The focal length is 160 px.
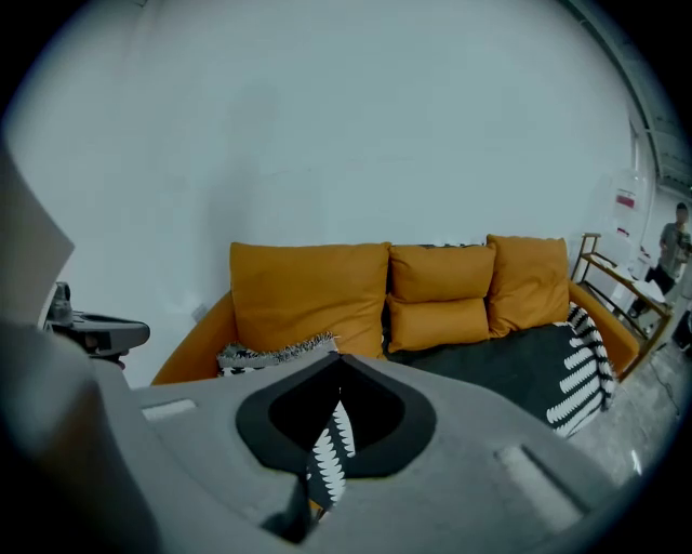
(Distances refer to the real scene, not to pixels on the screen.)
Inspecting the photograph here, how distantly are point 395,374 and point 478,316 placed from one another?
0.577m

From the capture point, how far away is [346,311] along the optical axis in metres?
0.429

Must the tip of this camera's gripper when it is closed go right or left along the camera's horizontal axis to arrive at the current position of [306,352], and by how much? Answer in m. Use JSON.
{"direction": "left", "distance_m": 0.091}

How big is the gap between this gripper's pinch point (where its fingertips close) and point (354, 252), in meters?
0.348

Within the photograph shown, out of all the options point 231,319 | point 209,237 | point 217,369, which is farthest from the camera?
point 209,237

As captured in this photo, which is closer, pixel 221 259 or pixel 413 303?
pixel 413 303

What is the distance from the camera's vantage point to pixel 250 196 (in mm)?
501

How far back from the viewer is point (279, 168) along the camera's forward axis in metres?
0.457

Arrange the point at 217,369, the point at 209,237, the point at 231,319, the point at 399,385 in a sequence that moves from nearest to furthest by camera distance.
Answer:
the point at 399,385 → the point at 217,369 → the point at 231,319 → the point at 209,237

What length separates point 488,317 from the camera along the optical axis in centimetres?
46.3

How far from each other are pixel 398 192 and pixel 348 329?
1.461 ft

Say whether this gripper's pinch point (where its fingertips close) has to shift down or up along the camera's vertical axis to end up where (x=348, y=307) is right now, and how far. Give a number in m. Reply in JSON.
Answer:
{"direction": "down", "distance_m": 0.038}

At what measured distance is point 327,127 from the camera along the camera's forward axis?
1.289 ft

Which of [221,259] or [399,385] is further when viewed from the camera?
[221,259]

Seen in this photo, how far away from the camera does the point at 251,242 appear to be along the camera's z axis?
584 millimetres

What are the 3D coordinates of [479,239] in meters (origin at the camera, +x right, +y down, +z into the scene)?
(0.533, -0.133, 0.521)

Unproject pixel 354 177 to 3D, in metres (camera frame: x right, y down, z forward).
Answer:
(0.036, -0.298, 0.465)

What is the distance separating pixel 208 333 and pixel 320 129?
0.718m

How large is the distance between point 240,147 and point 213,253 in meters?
0.452

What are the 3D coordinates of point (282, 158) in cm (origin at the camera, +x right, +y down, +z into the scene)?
(-19.1, -36.8, 44.2)

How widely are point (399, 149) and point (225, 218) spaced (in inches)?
25.97

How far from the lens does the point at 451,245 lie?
536 millimetres

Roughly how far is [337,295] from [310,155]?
0.433 m

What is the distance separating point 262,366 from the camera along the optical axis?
44.1 cm

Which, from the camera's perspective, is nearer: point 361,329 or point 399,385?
point 399,385

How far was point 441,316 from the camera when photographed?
453 millimetres

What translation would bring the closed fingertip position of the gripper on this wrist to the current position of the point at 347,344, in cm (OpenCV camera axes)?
(2.0, 13.9, 31.4)
